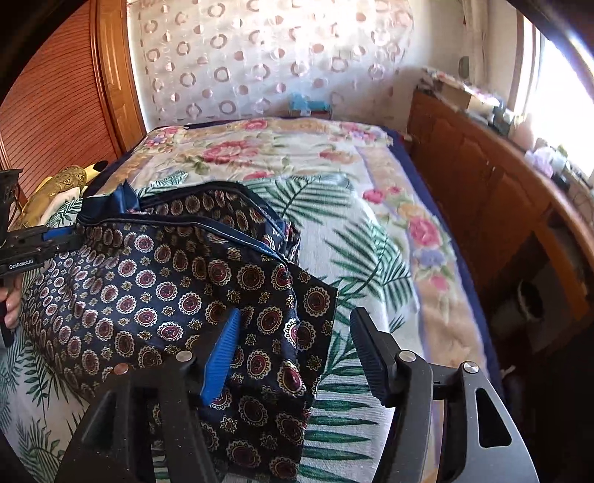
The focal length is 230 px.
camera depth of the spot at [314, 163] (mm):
927
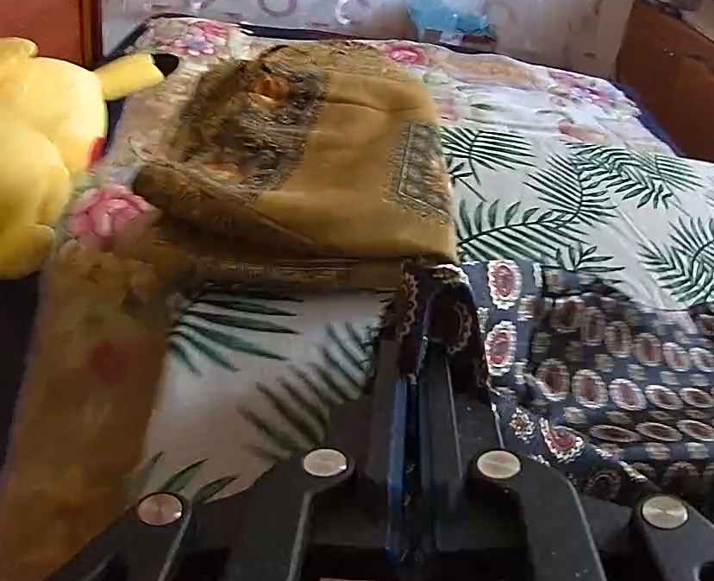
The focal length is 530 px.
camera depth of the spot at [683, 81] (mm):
1654
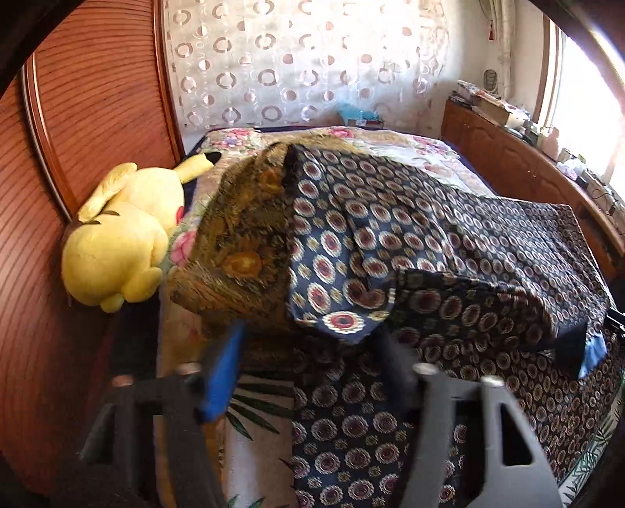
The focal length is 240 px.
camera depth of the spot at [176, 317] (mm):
401
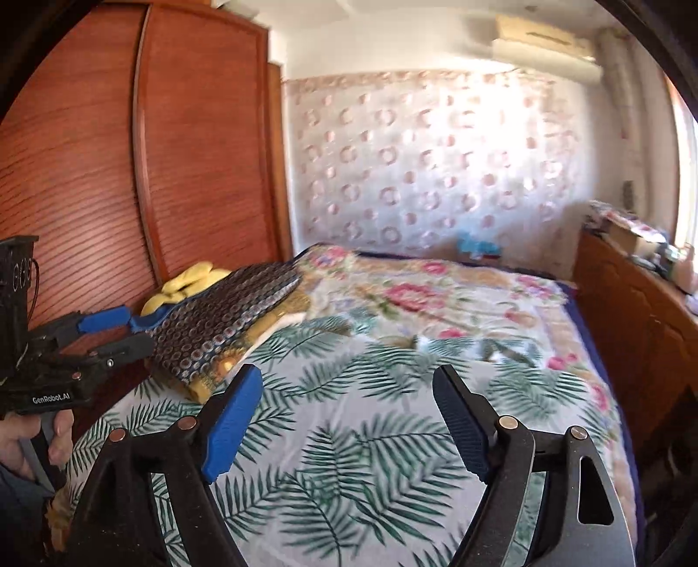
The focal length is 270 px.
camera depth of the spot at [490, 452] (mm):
69
